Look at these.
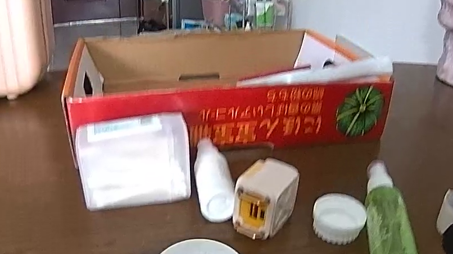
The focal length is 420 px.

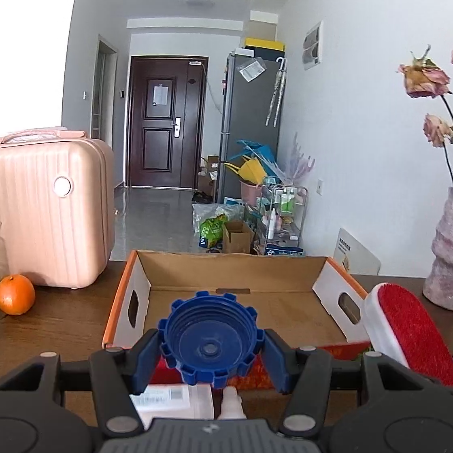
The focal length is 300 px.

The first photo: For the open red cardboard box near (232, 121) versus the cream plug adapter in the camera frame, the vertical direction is up.
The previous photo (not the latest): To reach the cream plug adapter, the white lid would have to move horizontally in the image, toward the left.
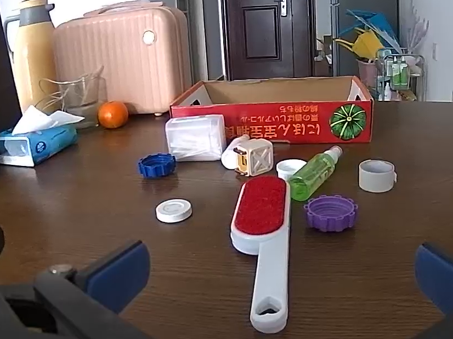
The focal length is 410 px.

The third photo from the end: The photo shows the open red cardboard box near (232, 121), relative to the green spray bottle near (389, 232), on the left.
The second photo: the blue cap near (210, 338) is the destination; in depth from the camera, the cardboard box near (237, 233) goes closer
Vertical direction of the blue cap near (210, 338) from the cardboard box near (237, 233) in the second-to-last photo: down
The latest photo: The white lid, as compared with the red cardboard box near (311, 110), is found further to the left in the image.
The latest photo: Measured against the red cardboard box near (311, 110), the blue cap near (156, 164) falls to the left in the image.
